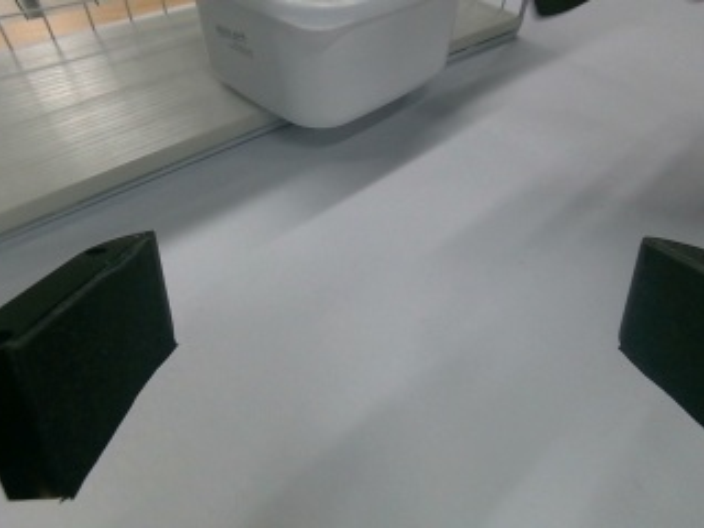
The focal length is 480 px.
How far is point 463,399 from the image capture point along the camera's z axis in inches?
6.39

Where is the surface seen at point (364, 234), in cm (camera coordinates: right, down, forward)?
(0.6, -1.3, 21.7)

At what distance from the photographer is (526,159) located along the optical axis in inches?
10.17

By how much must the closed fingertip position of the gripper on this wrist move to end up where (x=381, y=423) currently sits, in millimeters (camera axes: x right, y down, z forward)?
(-3, 46, 44)

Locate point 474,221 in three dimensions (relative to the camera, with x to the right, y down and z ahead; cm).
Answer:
(5.8, -2.0, 22.4)

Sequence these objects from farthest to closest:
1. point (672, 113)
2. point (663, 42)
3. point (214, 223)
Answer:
point (663, 42), point (672, 113), point (214, 223)

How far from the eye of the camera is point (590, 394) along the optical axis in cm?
16.5

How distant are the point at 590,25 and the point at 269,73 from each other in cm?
30.4

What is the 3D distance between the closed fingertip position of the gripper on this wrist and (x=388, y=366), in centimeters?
6.6

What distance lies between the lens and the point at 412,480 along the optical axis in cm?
14.4

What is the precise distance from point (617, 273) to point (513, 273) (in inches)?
1.81

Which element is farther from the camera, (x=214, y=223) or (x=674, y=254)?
(x=214, y=223)

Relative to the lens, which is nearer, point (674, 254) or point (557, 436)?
point (674, 254)

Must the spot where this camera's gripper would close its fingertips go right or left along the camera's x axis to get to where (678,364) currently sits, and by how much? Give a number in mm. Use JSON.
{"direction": "right", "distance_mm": 43}

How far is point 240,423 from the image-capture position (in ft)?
0.508

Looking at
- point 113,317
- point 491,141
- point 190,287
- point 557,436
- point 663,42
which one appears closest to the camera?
point 113,317

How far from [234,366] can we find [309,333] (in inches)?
1.16

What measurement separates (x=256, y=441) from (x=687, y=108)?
32.8 cm

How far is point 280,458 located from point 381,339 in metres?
0.055

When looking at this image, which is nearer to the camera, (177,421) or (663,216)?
(177,421)

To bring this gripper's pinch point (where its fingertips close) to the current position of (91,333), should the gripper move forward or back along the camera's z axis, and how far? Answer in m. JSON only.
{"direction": "back", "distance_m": 0.041}

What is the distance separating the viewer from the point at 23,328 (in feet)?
0.201

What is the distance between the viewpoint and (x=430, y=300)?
19.1 cm

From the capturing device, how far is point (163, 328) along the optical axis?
9.1 centimetres

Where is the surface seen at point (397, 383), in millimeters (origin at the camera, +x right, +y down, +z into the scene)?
(16, 42, 166)

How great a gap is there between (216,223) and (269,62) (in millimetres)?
79

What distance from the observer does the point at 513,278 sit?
200 millimetres
